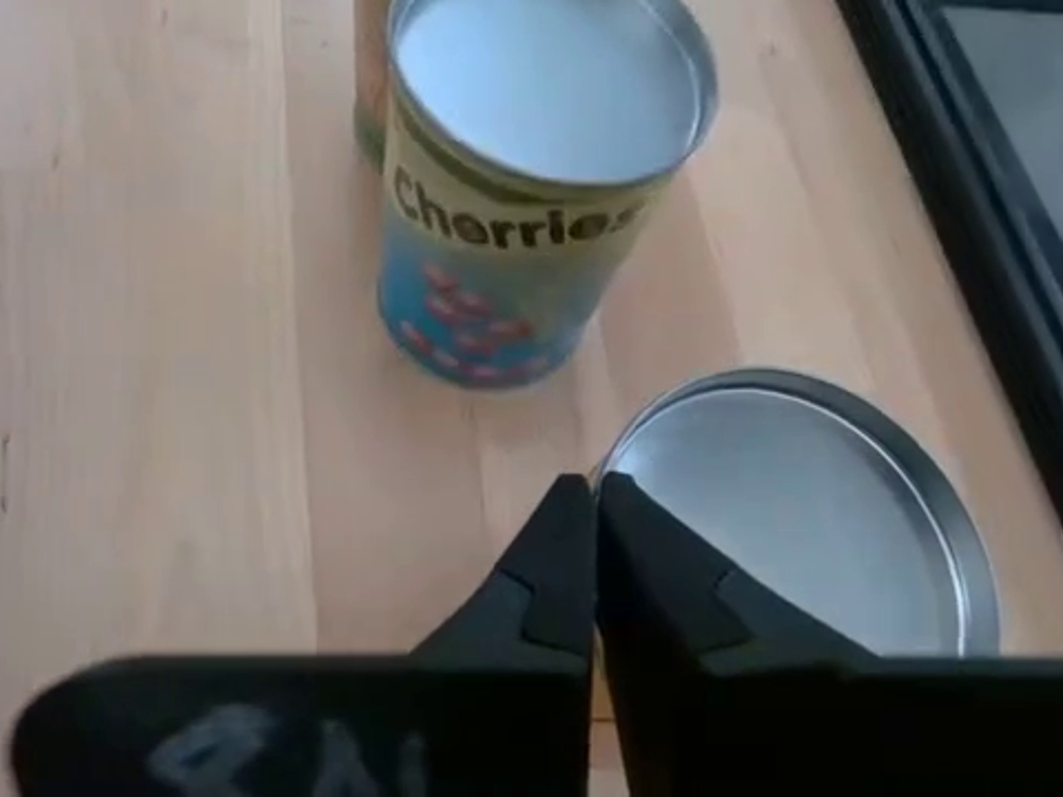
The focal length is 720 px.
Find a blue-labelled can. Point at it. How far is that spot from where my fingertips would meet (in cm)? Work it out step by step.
Where the fingertips would meet: at (597, 519), depth ≈ 10.9 cm
Blue-labelled can: at (552, 107), depth ≈ 14.3 cm
Ahead = object depth - fingertip depth = 14.3 - 10.9 = 3.4 cm
Right of the fingertips ≈ -0.6 cm
Down from the fingertips ≈ -7.6 cm
Straight-line distance = √(ahead² + right² + down²) = √(3.4² + (-0.6)² + (-7.6)²) = 8.3 cm
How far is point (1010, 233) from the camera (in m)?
0.268
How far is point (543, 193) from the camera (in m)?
0.140
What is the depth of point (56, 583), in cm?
17.5
